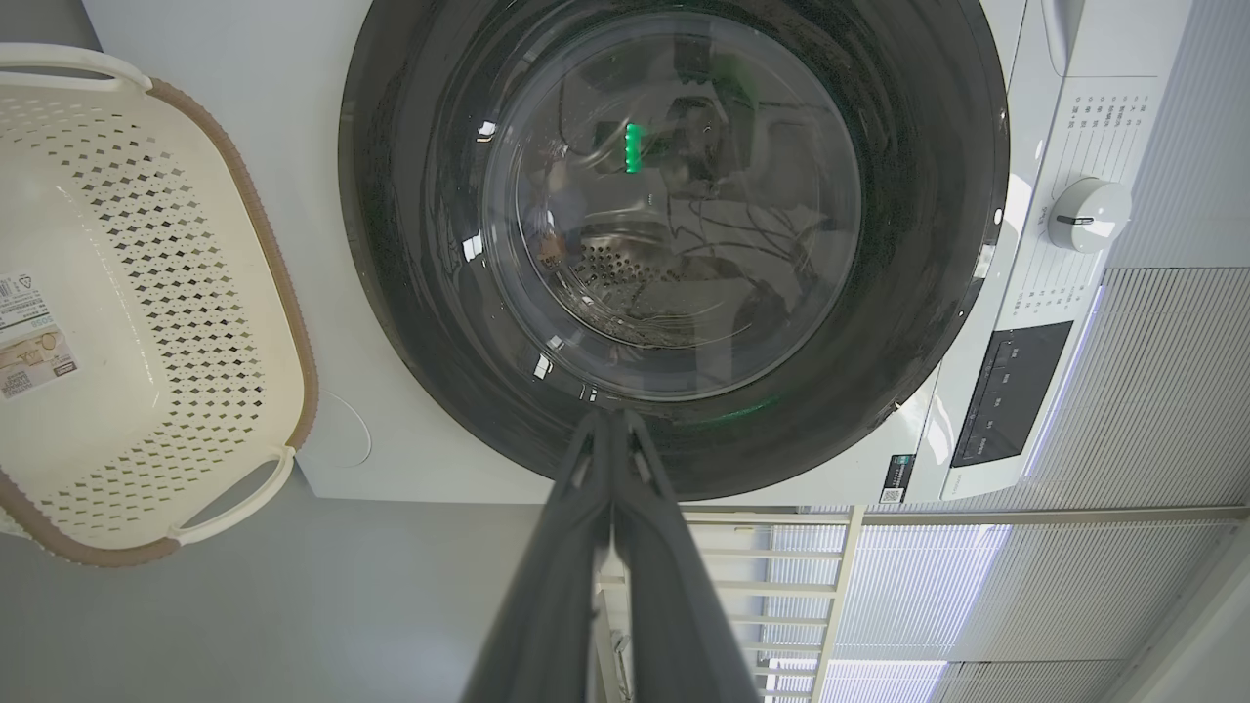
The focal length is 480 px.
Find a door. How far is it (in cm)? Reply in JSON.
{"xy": [410, 244], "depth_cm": 34.6}
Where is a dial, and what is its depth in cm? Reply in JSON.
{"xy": [1089, 213], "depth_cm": 31.3}
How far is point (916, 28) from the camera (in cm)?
25.0
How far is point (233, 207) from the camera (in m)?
0.358
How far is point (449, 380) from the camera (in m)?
0.388
